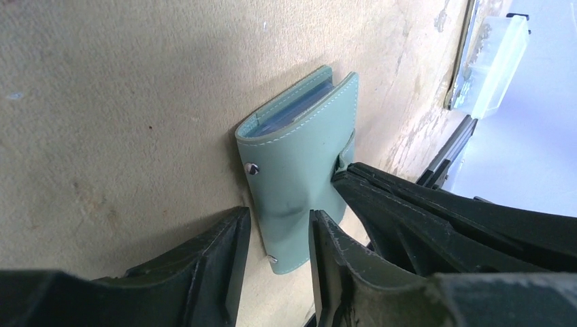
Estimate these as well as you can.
[request] Tell me the sideways distance I'd have to cover to line up with the flat teal-green folded card holder at x=299, y=157. Report lengths in centimetres.
[reply] right 1.1 centimeters
[request] How far past the fingertips, in the pointing direction, is the flat teal-green folded card holder at x=299, y=157 in centimetres?
[reply] 1.0 centimeters
